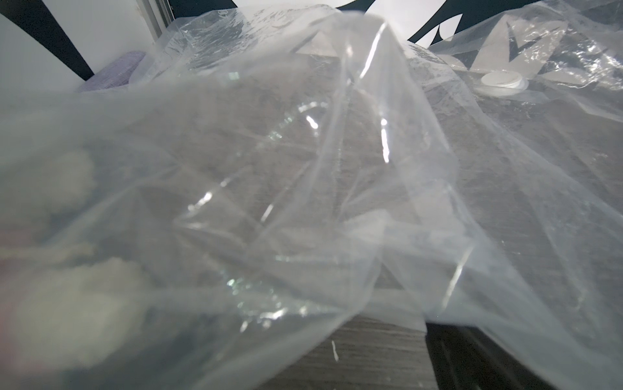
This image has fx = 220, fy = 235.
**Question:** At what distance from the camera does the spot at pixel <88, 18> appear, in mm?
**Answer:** about 255 mm

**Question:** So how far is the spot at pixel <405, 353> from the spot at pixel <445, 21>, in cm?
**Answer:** about 43.8 cm

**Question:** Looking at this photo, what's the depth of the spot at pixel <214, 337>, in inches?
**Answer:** about 5.0 in

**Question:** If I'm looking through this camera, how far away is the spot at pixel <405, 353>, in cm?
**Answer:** about 13.3 cm

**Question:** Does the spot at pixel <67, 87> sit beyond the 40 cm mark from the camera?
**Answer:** no

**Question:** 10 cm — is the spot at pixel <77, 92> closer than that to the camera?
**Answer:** no

